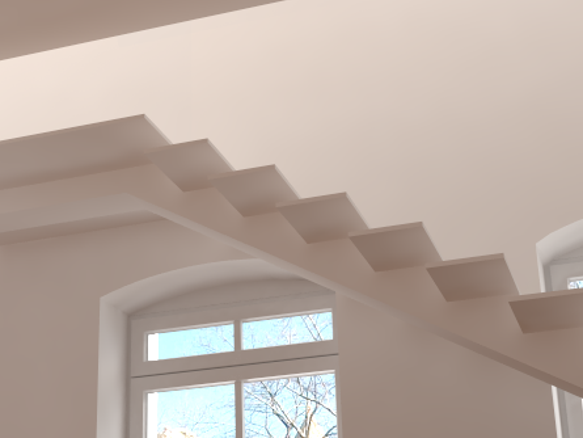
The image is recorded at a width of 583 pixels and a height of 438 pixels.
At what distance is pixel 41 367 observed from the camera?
20.2ft

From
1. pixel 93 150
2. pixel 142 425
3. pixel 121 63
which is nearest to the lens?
pixel 93 150

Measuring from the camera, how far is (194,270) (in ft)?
20.2

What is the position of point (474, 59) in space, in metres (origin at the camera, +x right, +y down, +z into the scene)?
(0.94, -0.81, 6.01)

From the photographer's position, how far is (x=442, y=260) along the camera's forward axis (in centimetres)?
492

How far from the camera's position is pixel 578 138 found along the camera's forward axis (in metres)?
5.68

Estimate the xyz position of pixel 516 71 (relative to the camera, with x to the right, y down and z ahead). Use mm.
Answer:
(1132, -739, 5913)

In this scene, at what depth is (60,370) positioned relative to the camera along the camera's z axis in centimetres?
610

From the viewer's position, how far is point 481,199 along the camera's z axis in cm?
572

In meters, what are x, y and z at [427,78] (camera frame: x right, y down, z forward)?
(0.70, -0.72, 6.05)

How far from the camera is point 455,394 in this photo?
5417 mm

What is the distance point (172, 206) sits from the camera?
5463 mm

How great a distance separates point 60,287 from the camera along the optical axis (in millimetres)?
6283

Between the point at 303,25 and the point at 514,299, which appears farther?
the point at 303,25

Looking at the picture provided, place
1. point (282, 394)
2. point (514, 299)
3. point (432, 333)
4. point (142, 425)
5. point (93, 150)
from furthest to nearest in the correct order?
1. point (282, 394)
2. point (142, 425)
3. point (93, 150)
4. point (432, 333)
5. point (514, 299)

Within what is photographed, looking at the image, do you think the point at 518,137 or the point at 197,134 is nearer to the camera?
the point at 518,137

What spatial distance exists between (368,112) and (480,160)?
0.66 meters

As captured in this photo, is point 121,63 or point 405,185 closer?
point 405,185

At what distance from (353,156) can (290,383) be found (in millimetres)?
2415

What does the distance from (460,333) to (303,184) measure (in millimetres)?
1540

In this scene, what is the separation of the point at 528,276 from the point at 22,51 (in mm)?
2573

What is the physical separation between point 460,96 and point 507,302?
1504 millimetres

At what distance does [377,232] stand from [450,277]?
33 centimetres
